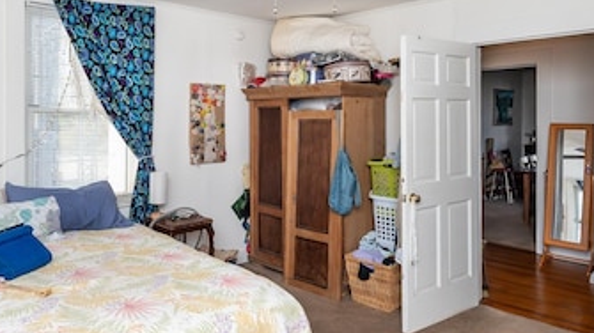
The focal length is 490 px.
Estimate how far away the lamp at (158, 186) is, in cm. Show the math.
Edge pixels: (157, 170), (157, 206)
Real span: about 29.4 cm
Span in pixels = 206 - 170 = 36 px
Distance = focal length * real span / span in pixels = 490 * 29.4 / 36 = 400.2 cm
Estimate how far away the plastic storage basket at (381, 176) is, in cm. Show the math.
Edge pixels: (383, 158), (383, 197)
Real span: about 31.0 cm
Span in pixels = 197 - 158 = 39 px
Distance = focal length * real span / span in pixels = 490 * 31.0 / 39 = 389.5 cm
